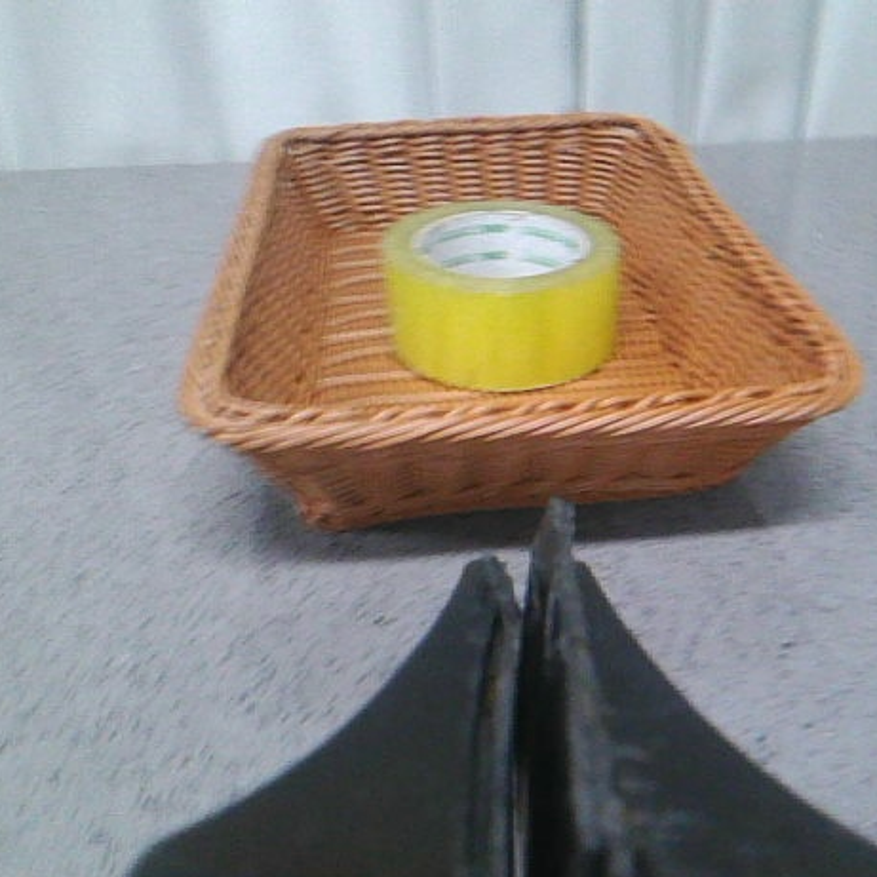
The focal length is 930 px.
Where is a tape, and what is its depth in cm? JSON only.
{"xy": [503, 286], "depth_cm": 39.3}
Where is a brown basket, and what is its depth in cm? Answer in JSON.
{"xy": [727, 360], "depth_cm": 40.8}
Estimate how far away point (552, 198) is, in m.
0.599
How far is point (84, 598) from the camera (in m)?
0.329
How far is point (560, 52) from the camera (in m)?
0.718
